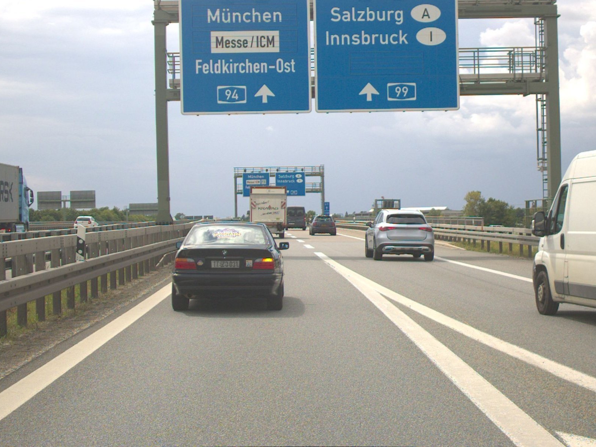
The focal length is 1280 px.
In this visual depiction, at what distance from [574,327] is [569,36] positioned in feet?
105

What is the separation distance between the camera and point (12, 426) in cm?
903

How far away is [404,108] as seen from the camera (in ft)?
153

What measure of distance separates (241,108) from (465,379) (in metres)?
35.7

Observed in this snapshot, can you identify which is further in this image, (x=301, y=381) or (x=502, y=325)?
(x=502, y=325)

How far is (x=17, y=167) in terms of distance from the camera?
62678mm

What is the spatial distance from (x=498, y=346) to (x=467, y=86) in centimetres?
3336

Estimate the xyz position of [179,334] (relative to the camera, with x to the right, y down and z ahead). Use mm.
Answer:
(-1446, 1345, 15603)

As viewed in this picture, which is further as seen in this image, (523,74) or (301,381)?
(523,74)

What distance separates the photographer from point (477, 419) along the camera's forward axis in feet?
30.7

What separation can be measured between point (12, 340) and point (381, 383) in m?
5.62

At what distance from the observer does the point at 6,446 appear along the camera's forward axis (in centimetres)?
824

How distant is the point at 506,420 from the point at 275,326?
756 centimetres

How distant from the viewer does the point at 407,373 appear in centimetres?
1186

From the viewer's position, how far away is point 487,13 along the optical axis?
4726 cm

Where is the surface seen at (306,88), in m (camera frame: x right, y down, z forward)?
(0.30, -4.92, 46.66)

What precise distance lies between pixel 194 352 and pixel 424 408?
4.49m

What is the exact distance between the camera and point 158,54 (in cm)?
4646

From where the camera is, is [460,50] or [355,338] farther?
[460,50]

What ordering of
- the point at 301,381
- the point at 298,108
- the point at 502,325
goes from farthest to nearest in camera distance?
the point at 298,108 → the point at 502,325 → the point at 301,381

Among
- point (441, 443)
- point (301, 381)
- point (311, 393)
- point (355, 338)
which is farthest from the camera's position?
point (355, 338)

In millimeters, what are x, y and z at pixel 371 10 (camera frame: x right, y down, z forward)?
(2691, -7743, 46699)

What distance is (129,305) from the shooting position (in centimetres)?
2144
